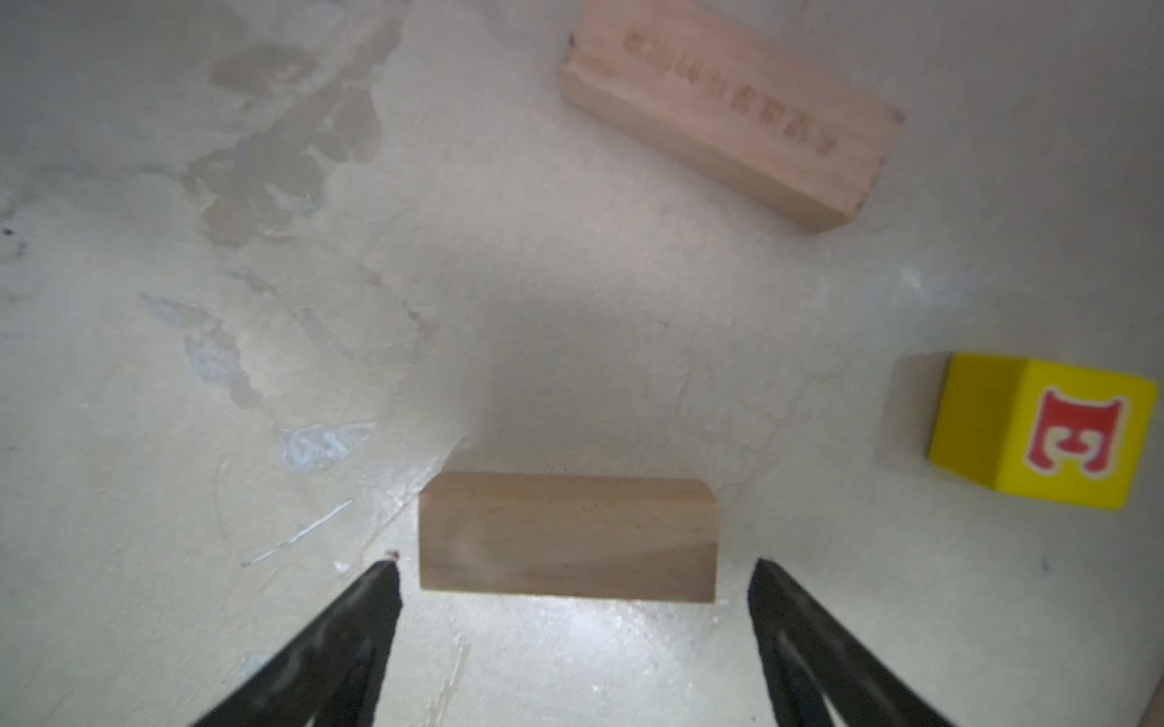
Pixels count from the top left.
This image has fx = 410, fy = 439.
What's the span of the plain tan block near column 515, row 534 along its longest direction? I need it in m.
0.074 m
The glossy yellow cube near column 1040, row 430 to the plain tan block near column 515, row 534, how far? I need it in m.
0.121 m
camera to the glossy yellow cube distance pls
I need it in m.
0.090 m
